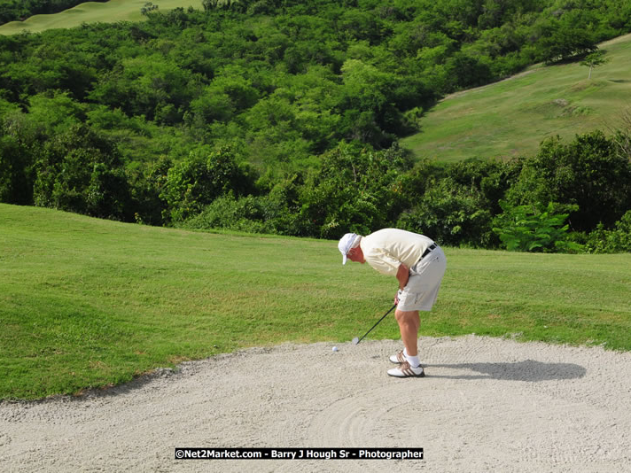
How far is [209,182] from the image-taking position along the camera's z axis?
40.2 metres

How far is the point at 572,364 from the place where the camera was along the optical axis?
35.0 ft

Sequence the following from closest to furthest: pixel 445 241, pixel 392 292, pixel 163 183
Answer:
pixel 392 292 → pixel 445 241 → pixel 163 183

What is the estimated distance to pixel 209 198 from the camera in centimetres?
3964

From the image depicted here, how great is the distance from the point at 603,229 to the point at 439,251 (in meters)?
28.9

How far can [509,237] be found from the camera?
31.4m

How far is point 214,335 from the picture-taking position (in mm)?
11890

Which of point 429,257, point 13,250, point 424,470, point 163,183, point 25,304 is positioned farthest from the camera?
point 163,183

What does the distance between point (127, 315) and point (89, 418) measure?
409cm

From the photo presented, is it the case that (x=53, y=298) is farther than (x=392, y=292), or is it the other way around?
(x=392, y=292)

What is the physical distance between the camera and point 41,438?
26.1ft

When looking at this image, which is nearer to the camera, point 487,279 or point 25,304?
point 25,304

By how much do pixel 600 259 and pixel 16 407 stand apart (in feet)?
62.3

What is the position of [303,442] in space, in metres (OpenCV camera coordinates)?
(-0.15, 2.56, 7.94)

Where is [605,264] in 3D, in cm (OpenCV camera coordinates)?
(915, 88, 2000)

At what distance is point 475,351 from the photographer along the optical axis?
445 inches

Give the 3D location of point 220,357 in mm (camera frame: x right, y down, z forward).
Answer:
(-1604, 2038, 10784)

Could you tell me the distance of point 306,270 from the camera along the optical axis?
1741cm

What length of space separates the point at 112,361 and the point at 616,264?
16190mm

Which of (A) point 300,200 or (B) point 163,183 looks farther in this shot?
(B) point 163,183

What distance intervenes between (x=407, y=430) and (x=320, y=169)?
130 feet

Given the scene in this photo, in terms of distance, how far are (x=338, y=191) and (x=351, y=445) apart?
91.9 feet

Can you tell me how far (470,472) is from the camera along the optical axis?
7345 mm
